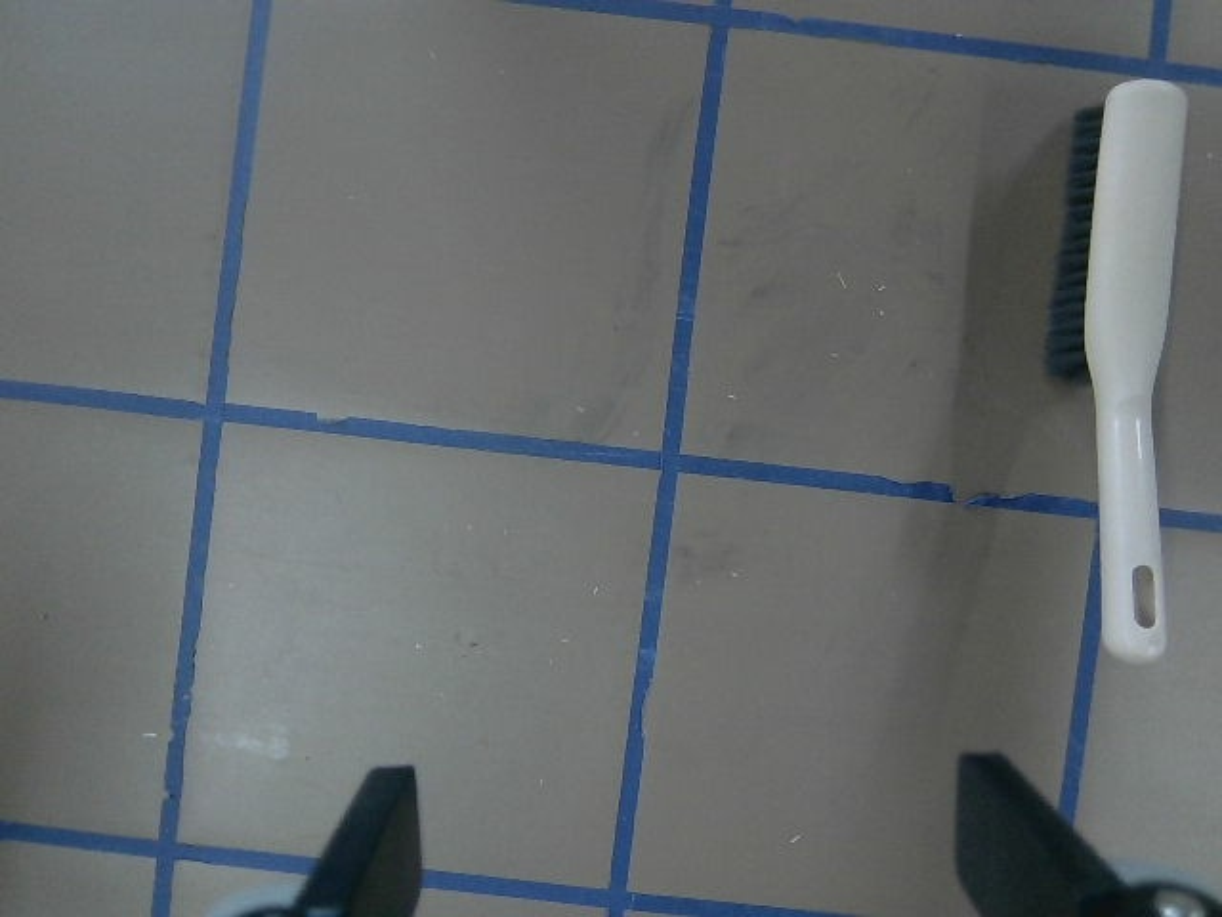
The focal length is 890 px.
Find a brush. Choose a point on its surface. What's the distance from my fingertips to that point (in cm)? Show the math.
Where the fingertips would meet: at (680, 780), depth ≈ 16.0 cm
Brush: at (1127, 153), depth ≈ 42.0 cm
Forward = object depth − fingertip depth = 42.0 − 16.0 = 26.0 cm
Right of the fingertips ≈ 23.2 cm
Down from the fingertips ≈ -20.4 cm
Straight-line distance = √(forward² + right² + down²) = √(26.0² + 23.2² + (-20.4)²) = 40.4 cm
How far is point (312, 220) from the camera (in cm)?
46.9
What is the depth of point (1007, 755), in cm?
47.9
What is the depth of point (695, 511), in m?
0.475
